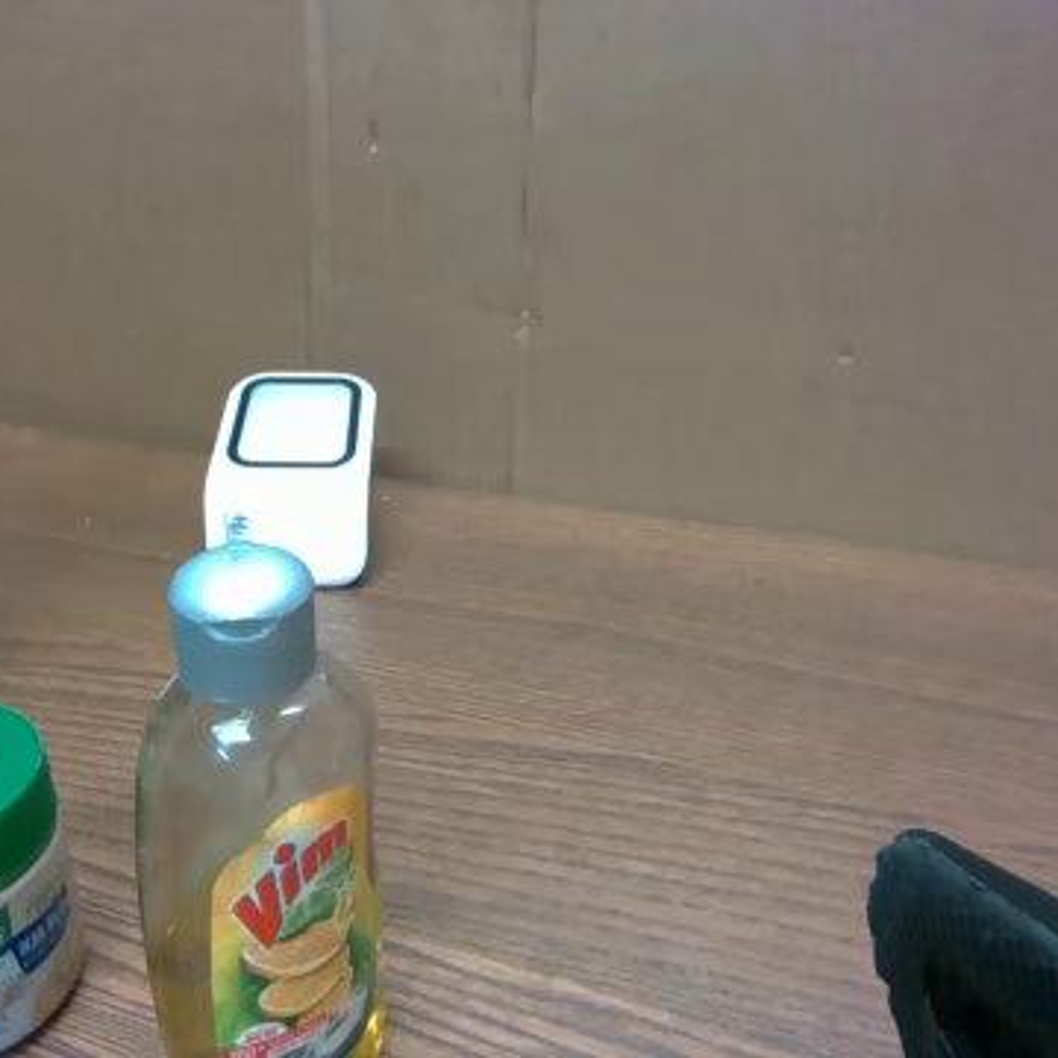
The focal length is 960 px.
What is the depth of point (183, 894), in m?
0.215
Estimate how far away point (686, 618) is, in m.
0.505
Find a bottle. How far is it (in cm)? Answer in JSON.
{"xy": [260, 883], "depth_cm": 21.2}
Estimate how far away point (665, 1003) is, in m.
0.292
